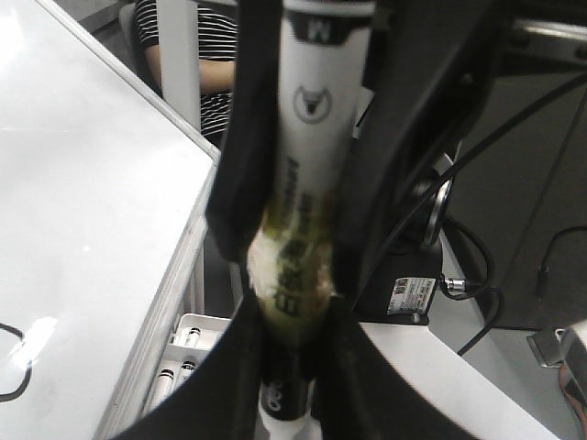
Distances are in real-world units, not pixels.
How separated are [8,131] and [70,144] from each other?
4.4 centimetres

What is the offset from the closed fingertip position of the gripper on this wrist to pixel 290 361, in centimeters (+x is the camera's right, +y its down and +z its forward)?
(0.0, 0.3, -1.4)

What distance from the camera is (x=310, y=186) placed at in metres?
0.082

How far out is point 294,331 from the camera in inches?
3.88

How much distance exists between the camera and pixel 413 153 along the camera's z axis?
0.104m

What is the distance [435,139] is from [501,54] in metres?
0.024

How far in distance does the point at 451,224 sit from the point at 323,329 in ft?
1.117

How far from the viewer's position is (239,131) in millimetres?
83

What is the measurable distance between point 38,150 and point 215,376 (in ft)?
0.947

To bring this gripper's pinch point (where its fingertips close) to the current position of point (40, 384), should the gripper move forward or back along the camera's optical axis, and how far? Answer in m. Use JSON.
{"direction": "forward", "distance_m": 0.109}

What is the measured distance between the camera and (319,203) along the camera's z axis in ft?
0.275

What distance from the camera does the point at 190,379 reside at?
77mm

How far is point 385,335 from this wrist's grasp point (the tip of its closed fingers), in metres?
0.356

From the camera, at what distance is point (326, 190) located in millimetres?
82

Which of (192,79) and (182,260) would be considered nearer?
(182,260)

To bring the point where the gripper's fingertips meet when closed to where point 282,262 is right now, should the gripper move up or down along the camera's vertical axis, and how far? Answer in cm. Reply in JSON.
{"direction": "up", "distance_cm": 2.1}

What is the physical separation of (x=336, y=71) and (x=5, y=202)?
0.263 meters

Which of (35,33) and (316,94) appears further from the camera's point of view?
(35,33)

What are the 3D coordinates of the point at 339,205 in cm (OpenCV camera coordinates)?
(0.8, 0.1, 8.2)

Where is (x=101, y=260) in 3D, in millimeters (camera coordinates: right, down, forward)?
(-126, 39, 297)

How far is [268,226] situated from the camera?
9.2 cm

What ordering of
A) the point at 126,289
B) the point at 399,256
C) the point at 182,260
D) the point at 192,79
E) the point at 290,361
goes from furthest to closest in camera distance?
1. the point at 192,79
2. the point at 399,256
3. the point at 182,260
4. the point at 126,289
5. the point at 290,361

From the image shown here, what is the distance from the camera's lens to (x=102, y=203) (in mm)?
327

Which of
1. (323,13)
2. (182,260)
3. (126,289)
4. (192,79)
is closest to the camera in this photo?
(323,13)

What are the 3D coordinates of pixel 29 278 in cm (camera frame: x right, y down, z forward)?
(-14.6, 4.2, 25.2)

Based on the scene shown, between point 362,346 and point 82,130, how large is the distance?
1.088 feet

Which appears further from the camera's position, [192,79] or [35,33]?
[192,79]
